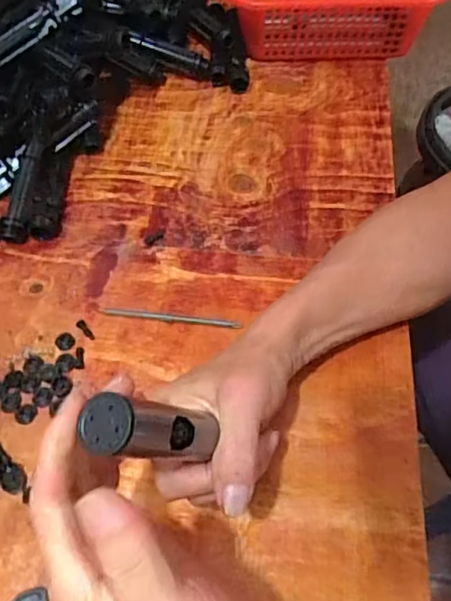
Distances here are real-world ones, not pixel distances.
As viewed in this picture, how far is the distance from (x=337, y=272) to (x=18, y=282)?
269 millimetres

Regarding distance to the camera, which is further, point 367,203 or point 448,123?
point 448,123

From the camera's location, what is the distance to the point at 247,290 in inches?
18.09

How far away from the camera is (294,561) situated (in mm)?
349

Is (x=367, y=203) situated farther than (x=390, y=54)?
No

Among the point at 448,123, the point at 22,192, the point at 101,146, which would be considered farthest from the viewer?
the point at 448,123

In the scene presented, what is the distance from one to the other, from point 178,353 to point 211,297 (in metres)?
0.057

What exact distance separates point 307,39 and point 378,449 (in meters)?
0.447

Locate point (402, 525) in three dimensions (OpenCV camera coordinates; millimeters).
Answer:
(113, 142, 357)

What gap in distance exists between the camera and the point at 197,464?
30.4 centimetres

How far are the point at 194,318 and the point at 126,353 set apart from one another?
0.195 feet

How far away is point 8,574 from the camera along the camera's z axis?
0.352m

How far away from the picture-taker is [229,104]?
59.0cm

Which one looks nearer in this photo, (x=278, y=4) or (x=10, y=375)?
(x=10, y=375)

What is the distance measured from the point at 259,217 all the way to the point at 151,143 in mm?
150

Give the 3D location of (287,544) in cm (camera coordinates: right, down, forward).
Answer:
(3.9, 15.1, 35.4)

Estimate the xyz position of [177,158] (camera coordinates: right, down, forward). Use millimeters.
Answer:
(-48, -144, 549)

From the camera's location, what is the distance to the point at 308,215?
50.3 centimetres

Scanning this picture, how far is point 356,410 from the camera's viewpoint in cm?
39.8

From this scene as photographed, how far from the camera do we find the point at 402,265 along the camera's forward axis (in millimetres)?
396

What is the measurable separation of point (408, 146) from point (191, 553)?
1.527 meters

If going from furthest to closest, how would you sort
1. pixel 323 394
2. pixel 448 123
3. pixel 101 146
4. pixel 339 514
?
1. pixel 448 123
2. pixel 101 146
3. pixel 323 394
4. pixel 339 514

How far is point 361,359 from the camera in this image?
16.48 inches
